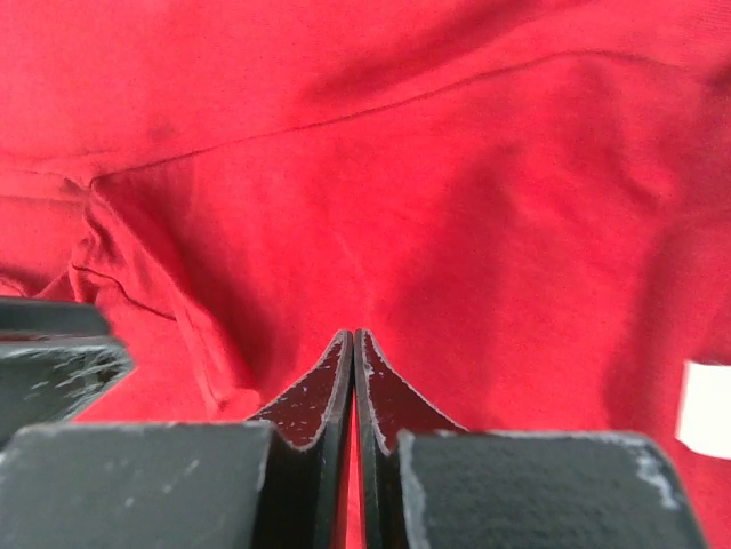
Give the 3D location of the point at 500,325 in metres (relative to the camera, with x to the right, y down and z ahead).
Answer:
(0.045, 0.016, 0.150)

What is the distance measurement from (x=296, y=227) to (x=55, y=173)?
11.2 centimetres

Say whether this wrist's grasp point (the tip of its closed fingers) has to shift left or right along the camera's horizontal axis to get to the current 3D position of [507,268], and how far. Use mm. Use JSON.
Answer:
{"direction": "right", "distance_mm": 50}

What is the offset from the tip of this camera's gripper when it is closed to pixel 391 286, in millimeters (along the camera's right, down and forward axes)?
(13, -17, 14)

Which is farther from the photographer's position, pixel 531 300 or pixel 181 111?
pixel 181 111

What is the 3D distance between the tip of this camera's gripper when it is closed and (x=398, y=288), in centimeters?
2.6

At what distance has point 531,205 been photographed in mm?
140

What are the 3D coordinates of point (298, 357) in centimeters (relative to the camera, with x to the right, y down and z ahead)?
(-2.7, 3.2, 18.0)

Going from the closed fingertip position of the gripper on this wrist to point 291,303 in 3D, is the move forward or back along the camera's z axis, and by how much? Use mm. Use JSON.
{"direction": "forward", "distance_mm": 28}

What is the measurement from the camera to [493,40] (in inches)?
5.26

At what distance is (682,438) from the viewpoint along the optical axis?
0.135 m

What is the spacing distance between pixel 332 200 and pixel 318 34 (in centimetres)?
5.7

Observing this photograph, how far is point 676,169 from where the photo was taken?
0.124m

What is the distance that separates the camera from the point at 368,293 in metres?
0.166

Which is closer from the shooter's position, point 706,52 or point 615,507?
point 615,507

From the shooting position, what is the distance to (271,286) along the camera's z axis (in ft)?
0.584

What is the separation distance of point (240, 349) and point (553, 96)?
0.482 feet

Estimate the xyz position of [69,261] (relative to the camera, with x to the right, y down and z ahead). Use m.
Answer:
(-0.137, -0.008, 0.205)

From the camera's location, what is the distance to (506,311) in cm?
14.8

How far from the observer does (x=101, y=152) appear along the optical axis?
19.2 centimetres

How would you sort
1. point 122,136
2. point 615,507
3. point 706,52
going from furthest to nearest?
point 122,136, point 706,52, point 615,507

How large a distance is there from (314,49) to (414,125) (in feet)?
0.148

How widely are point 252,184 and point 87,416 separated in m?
0.152

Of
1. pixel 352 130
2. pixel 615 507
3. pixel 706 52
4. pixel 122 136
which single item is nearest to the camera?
pixel 615 507

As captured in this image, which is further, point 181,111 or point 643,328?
point 181,111

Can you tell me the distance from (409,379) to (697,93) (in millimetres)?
122

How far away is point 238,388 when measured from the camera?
0.162m
